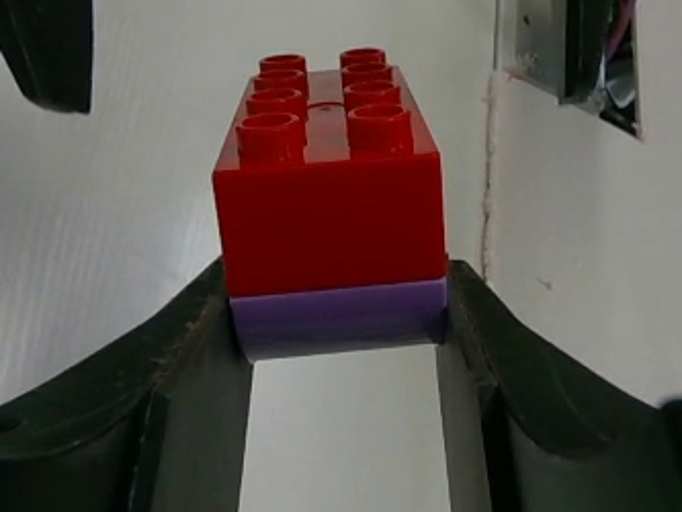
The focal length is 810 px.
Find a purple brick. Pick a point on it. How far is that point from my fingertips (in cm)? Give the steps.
Where the fingertips would meet: at (346, 279), depth ≈ 14.9 cm
Purple brick: at (308, 322), depth ≈ 11.9 cm
Forward = object depth - fingertip depth = 11.9 - 14.9 = -3.0 cm
Right of the fingertips ≈ -0.4 cm
Down from the fingertips ≈ 0.3 cm
Total distance = √(forward² + right² + down²) = √((-3.0)² + (-0.4)² + 0.3²) = 3.0 cm
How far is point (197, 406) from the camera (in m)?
0.10
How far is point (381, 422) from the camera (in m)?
0.36
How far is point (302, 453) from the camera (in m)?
0.34
